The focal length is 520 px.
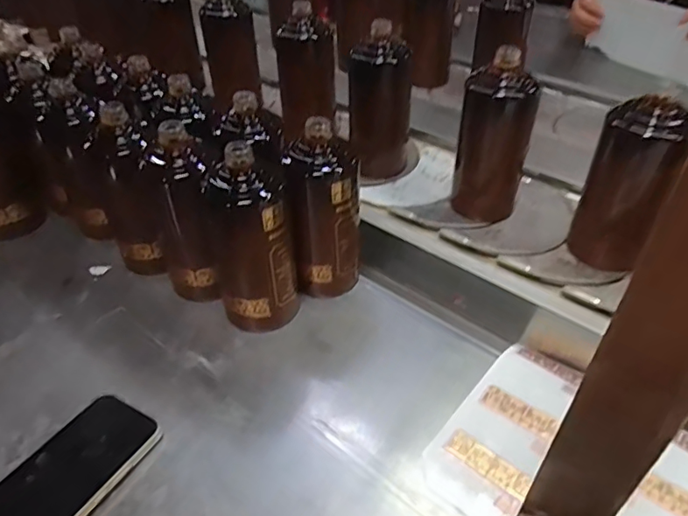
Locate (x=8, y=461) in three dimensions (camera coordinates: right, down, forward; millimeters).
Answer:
(-278, 169, 431)

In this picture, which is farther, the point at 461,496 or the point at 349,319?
the point at 349,319

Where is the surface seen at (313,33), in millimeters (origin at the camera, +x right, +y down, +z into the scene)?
(-41, -306, 710)

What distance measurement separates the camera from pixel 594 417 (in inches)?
9.33

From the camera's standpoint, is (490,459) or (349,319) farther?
(349,319)

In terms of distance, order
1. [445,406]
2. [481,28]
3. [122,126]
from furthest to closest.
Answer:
[481,28] → [122,126] → [445,406]

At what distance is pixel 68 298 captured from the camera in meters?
0.586

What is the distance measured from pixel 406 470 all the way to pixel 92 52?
644 mm

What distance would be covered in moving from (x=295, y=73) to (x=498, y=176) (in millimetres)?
323

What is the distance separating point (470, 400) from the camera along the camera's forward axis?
1.556 ft

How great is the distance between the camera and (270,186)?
1.527 ft

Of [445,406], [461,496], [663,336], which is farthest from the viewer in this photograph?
[445,406]

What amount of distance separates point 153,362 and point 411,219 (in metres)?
0.333

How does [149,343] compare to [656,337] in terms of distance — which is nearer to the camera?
[656,337]

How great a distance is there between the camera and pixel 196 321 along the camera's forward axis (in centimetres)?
56.2

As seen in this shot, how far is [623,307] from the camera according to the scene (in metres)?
0.203

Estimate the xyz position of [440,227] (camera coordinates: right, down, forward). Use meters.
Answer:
(0.116, -0.036, 0.624)

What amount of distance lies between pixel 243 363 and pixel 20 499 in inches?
8.15

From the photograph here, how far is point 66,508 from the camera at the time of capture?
383mm

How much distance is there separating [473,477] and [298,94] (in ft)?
1.818

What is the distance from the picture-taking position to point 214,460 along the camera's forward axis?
0.435 meters

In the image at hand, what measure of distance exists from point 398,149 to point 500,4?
0.283 m

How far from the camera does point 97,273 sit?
0.621 m
